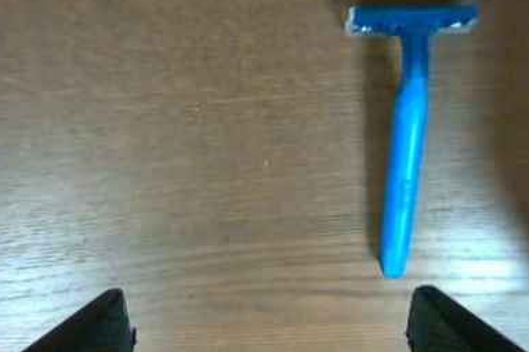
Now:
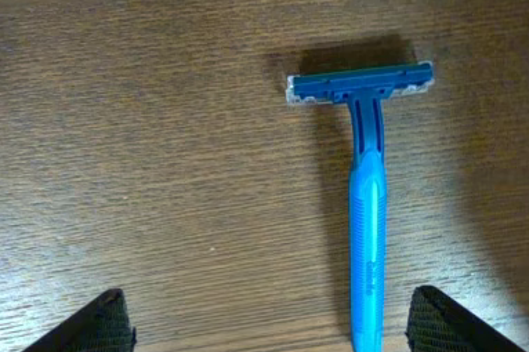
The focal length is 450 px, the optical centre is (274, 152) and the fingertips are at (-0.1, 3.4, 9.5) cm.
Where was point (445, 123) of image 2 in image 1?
[481, 64]
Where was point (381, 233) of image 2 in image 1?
[417, 159]
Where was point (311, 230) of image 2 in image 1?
[354, 152]
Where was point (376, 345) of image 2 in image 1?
[402, 261]
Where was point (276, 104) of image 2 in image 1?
[336, 34]
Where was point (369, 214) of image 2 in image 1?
[408, 137]
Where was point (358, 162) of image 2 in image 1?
[404, 87]
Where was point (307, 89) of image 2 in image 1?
[365, 19]
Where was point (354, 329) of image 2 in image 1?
[383, 245]
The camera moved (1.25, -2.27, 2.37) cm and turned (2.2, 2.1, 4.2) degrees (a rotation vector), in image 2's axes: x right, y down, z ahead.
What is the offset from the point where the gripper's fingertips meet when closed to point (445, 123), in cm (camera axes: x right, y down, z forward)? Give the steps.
In image 1: (481, 64)
Lens distortion: small
With the camera's turn undone = (481, 64) rotated by (-2.2, -2.1, -4.2) degrees = (454, 69)
Shift in y = 69 - 123 = -54 px
Pixels from centre = 69 - 152 = -83 px
Depth = (focal length * move down - pixels from centre * move ahead) / shift = (450 * (-2.27) - (-83) * 2.37) / (-54) = (-1021.5 - (-196.71)) / (-54) = -824.79 / (-54) = 15.3 cm
Right of the camera = (x - centre x) * depth / focal length = (445 - 274) * 15.3 / 450 = 5.8 cm
Down from the camera = (y - centre y) * depth / focal length = (123 - 152) * 15.3 / 450 = -1.0 cm
Offset = (right, down, depth) - fingertips = (5.8, -1.0, 15.3) - (-0.1, 3.4, 9.5) = (5.9, -4.4, 5.8) cm
Between the fingers? no
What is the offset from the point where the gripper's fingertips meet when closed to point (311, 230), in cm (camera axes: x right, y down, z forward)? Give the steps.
In image 1: (354, 152)
Lens distortion: small
With the camera's turn undone = (354, 152) rotated by (-2.2, -2.1, -4.2) degrees = (338, 164)
Shift in y = 164 - 230 = -66 px
Pixels from centre = 164 - 152 = 12 px
Depth = (focal length * move down - pixels from centre * move ahead) / shift = (450 * (-2.27) - 12 * 2.37) / (-66) = (-1021.5 - 28.44) / (-66) = -1049.94 / (-66) = 15.9 cm
Right of the camera = (x - centre x) * depth / focal length = (311 - 274) * 15.9 / 450 = 1.3 cm
Down from the camera = (y - centre y) * depth / focal length = (230 - 152) * 15.9 / 450 = 2.8 cm
Offset = (right, down, depth) - fingertips = (1.3, 2.8, 15.9) - (-0.1, 3.4, 9.5) = (1.4, -0.6, 6.4) cm
Between the fingers? no
